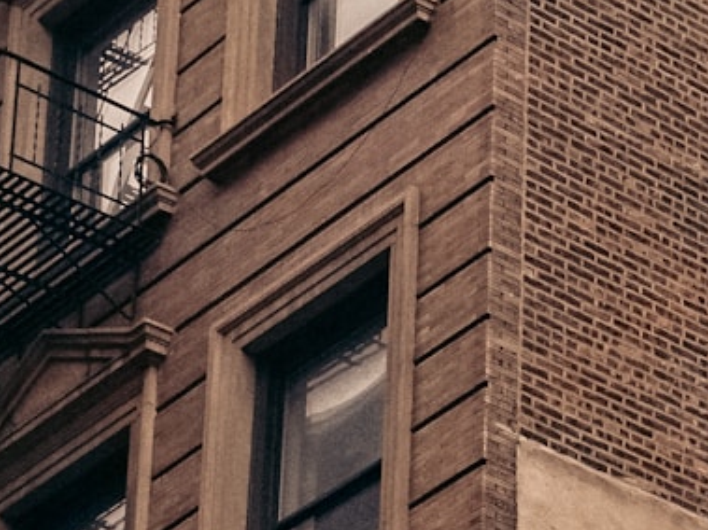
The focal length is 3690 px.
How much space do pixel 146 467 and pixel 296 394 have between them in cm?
124

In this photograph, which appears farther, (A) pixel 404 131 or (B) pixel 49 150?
(B) pixel 49 150

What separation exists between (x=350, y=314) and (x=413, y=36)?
1843mm

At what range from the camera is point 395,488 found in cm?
2229

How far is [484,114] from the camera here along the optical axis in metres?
22.9

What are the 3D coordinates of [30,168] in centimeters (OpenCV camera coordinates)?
(-242, -72, 2775)

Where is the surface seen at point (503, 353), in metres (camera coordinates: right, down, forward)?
(0.90, 0.53, 22.12)

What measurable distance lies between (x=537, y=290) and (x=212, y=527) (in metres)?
2.80

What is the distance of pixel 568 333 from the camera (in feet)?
74.0

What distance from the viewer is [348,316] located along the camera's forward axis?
2383 cm

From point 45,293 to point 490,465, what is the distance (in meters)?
5.52

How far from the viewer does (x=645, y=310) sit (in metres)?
23.0

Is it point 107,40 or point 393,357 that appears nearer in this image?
point 393,357

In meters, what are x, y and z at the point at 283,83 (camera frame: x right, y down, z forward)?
(-0.49, -1.25, 25.27)

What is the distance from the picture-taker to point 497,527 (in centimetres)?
2151

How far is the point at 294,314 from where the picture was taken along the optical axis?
23881 mm

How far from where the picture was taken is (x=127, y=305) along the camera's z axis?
25.7 meters

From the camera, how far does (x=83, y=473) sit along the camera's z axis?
25646 millimetres

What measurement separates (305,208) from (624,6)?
8.11 feet

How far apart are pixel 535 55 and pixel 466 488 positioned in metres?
3.11

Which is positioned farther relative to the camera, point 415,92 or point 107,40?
point 107,40
